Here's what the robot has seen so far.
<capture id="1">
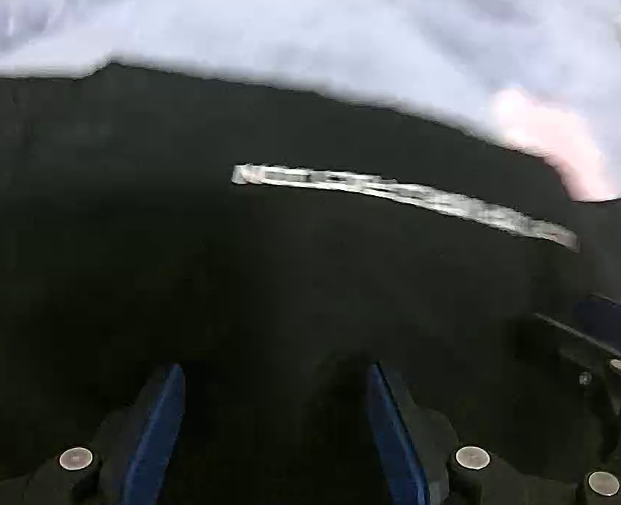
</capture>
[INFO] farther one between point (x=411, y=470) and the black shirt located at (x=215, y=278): The black shirt located at (x=215, y=278).
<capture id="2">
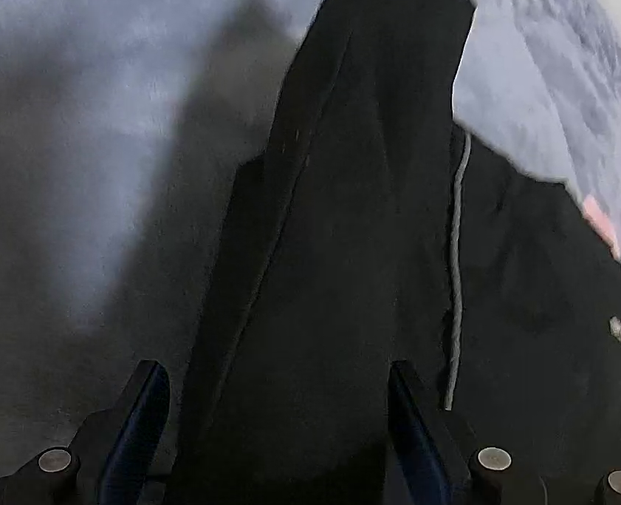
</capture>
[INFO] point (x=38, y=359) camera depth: 106 mm.
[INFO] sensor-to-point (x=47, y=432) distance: 104 mm.
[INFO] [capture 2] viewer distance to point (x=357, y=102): 131 mm.
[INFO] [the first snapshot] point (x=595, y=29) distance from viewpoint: 518 mm.
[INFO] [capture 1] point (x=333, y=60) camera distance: 284 mm.
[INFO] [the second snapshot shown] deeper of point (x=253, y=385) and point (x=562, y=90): Point (x=562, y=90).
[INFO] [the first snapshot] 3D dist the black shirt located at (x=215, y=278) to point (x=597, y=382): 133 mm.
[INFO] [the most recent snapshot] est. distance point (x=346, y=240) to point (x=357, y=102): 44 mm.
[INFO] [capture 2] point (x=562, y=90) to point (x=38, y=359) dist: 519 mm.
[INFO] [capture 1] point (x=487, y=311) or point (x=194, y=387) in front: Point (x=194, y=387).
